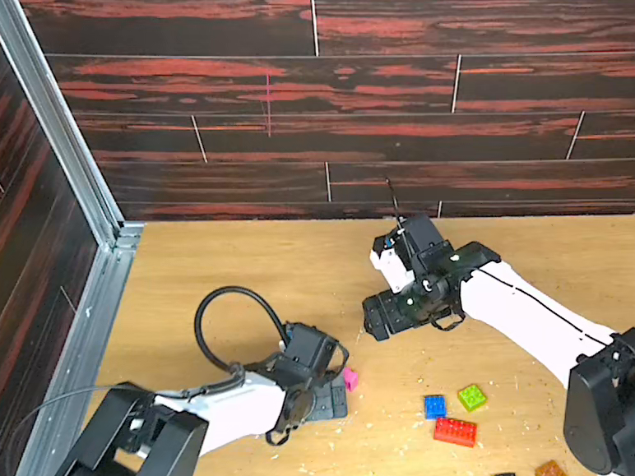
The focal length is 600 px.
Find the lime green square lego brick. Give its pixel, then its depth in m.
(470, 396), 0.969 m
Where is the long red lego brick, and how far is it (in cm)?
(452, 431), 93.3 cm
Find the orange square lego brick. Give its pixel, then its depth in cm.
(549, 474), 89.0 cm
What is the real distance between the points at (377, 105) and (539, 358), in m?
0.570
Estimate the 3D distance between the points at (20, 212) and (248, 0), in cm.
49.2
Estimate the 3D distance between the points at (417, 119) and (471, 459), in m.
0.568
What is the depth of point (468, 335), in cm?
106.4
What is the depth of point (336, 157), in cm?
112.1
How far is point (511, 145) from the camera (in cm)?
109.1
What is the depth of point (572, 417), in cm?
59.7
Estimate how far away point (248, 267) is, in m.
1.178
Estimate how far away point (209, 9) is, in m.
0.893
